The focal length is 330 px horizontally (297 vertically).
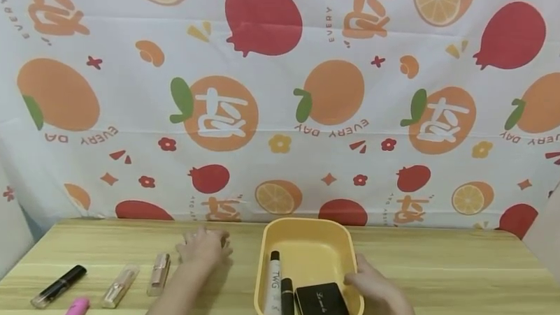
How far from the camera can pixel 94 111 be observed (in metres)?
0.563

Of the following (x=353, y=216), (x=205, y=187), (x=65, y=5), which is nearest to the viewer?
(x=65, y=5)

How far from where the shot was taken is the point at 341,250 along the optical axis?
2.027 feet

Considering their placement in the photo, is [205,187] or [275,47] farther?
[205,187]

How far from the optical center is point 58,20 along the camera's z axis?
19.16 inches

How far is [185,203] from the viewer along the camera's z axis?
0.686 meters

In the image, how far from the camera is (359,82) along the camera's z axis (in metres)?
0.563

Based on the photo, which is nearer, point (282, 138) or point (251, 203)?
point (282, 138)

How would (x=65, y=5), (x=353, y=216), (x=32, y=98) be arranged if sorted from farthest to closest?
(x=353, y=216) > (x=32, y=98) > (x=65, y=5)

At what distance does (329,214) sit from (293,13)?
45.5cm

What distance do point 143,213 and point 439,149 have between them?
2.026 ft

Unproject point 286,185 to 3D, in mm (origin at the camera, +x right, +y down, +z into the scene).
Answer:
(13, 64, 681)

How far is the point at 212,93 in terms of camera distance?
22.18 inches

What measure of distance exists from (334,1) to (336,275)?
518mm

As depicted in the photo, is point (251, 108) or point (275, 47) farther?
point (251, 108)

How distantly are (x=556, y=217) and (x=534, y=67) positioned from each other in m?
0.355

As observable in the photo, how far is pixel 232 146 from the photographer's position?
61.9 cm

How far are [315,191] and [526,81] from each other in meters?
0.467

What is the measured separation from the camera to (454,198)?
0.712 metres

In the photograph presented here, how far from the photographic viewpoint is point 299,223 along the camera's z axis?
2.076 ft

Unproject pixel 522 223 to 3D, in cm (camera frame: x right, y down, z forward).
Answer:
(57.8, 17.6, 72.5)

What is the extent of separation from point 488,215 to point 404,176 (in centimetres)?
26.2

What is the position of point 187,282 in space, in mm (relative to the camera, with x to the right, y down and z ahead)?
(-120, 183, 452)
